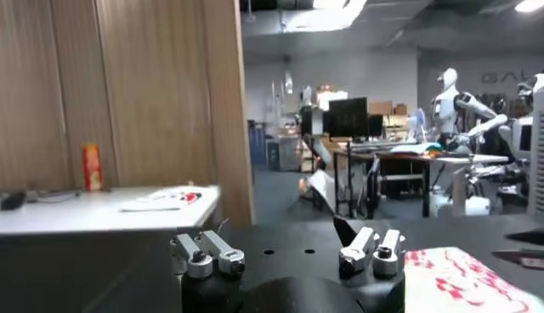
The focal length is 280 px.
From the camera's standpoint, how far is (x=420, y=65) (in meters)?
6.921

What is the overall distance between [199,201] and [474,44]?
317.97 inches

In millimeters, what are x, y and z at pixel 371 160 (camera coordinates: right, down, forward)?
(800, 23, 2266)

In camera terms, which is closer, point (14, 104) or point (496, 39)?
point (14, 104)

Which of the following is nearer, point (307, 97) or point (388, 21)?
point (307, 97)

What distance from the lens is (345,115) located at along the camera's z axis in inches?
90.72

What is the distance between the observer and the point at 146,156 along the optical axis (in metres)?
1.427

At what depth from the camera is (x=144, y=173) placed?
1.436 meters

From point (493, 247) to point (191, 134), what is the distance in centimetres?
130.1

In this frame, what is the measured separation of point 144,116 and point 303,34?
657.4 cm

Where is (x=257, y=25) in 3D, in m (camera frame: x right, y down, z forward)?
(-0.353, -3.199, 6.792)

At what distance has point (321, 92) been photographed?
23.785 ft

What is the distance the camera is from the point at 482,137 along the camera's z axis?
2.470m

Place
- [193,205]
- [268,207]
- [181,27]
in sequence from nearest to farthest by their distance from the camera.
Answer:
[193,205], [181,27], [268,207]

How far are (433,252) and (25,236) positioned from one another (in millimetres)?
883

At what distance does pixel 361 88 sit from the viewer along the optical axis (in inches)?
281.47

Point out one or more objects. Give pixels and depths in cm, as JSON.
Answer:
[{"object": "wall", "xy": [510, 79], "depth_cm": 654.0}]

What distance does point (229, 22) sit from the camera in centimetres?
108.6
